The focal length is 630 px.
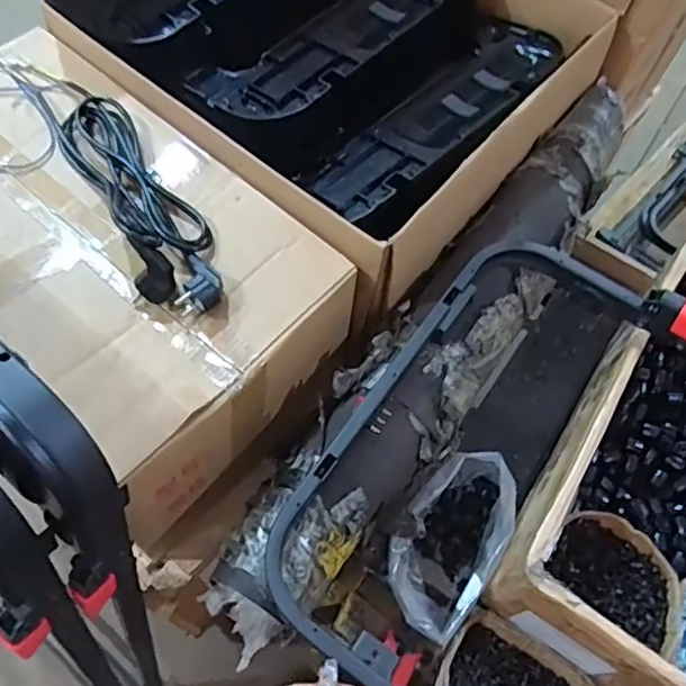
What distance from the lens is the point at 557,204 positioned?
81.8 centimetres

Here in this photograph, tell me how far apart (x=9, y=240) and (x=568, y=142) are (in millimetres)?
709

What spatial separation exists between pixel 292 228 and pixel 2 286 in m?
0.297

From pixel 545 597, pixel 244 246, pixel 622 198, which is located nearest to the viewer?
pixel 545 597

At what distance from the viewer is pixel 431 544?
78.4 centimetres

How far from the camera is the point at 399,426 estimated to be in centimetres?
65.5

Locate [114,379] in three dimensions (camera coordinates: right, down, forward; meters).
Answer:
(-0.213, 0.034, 0.589)

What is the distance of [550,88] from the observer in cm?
80.5

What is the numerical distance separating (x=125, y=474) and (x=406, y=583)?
1.141ft

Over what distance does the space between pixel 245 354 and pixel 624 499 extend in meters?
0.513

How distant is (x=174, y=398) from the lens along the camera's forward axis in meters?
0.583

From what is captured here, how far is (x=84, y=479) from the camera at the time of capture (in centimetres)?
47.5

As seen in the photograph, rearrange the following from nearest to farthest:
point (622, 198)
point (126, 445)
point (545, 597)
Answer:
point (126, 445)
point (545, 597)
point (622, 198)

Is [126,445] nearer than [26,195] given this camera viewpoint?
Yes

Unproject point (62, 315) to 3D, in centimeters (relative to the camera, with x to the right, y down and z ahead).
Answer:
(-27.4, -2.7, 61.8)

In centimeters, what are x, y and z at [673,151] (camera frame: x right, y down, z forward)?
(102.3, -59.4, 196.2)

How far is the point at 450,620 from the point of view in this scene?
27.70 inches

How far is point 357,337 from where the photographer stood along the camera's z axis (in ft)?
2.567

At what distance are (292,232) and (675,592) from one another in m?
0.578

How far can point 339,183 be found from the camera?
30.74 inches

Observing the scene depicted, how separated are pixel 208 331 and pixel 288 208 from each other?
0.170m

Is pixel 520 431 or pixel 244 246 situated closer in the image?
pixel 244 246

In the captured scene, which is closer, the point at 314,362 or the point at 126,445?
the point at 126,445
